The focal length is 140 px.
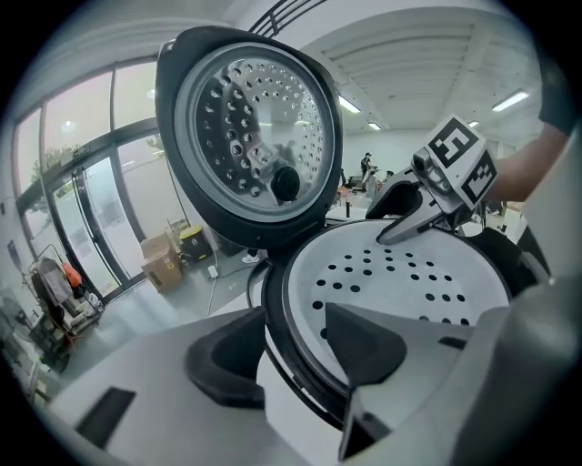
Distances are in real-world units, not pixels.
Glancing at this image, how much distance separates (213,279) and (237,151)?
1922mm

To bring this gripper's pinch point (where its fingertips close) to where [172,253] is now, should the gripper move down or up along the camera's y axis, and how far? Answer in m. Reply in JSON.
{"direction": "down", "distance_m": 0.213}

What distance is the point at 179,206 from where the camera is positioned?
6.999ft

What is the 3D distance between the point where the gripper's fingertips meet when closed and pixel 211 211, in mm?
111

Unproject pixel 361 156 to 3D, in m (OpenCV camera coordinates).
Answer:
(2.814, -3.351, 4.929)

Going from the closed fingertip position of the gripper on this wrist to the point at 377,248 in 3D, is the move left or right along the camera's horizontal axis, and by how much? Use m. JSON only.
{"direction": "right", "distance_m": 0.120}

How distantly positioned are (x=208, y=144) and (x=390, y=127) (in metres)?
6.461

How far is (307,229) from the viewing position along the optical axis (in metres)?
0.208

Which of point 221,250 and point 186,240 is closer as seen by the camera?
point 186,240

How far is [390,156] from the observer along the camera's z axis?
4.237 m

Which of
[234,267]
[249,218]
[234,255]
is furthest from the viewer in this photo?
[234,255]

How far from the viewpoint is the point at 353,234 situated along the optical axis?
19.9 cm

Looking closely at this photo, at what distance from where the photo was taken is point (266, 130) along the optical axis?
13.3 cm

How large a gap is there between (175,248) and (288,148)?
2.873 meters

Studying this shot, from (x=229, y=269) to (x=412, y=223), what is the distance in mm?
1982

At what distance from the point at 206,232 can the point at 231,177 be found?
2615 mm

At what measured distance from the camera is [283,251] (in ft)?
0.604

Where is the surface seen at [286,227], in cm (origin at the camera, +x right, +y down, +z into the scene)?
(-0.9, -1.1, 17.7)

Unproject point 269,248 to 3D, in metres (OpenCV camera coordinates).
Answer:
(-0.030, 0.015, 0.169)

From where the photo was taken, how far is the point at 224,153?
0.110 meters

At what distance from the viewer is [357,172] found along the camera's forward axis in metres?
5.344

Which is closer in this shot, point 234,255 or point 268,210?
point 268,210

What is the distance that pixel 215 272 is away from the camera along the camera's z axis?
5.482 feet

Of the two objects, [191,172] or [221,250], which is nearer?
[191,172]

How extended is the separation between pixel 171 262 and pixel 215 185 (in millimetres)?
2265

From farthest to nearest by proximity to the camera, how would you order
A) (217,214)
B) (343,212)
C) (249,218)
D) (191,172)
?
(343,212) → (249,218) → (217,214) → (191,172)

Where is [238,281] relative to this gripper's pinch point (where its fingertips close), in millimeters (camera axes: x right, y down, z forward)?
(-660, 483, 1420)
